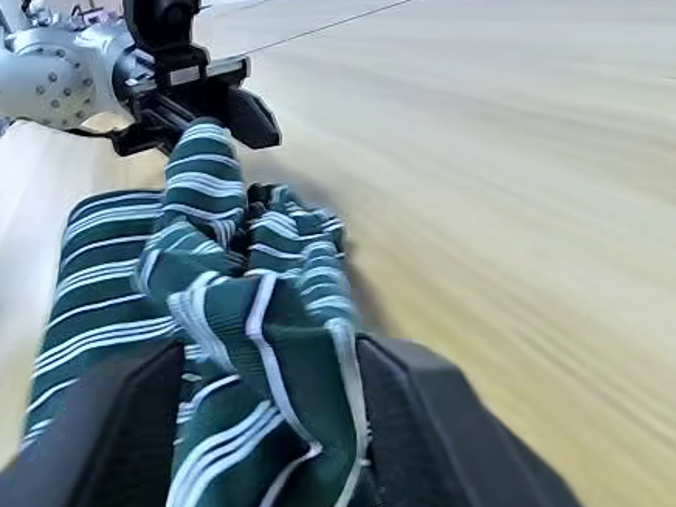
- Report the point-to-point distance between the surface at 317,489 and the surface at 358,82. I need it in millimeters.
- 457 mm.
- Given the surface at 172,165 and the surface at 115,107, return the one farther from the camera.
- The surface at 115,107.
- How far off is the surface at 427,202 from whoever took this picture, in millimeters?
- 283 mm.
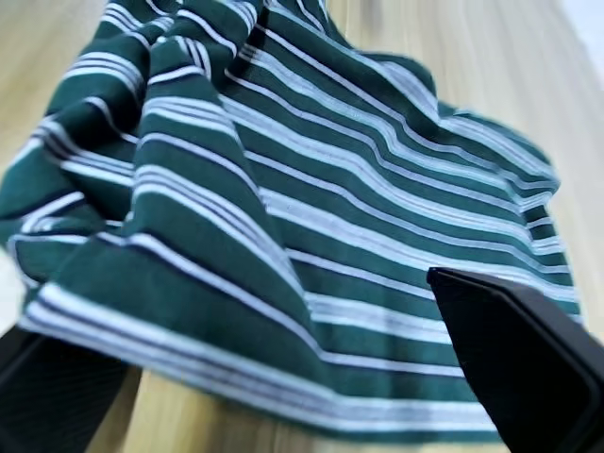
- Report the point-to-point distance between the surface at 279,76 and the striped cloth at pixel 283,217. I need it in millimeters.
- 88 mm.
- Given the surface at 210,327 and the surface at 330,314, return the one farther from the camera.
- The surface at 330,314.
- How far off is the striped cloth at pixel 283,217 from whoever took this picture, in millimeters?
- 128 mm.
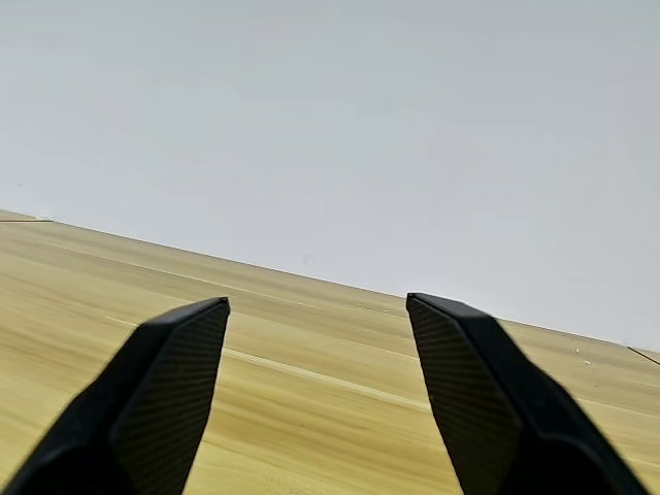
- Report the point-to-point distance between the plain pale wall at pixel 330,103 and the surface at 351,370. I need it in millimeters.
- 453 mm.
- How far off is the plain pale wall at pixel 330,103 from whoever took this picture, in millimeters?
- 551 mm.
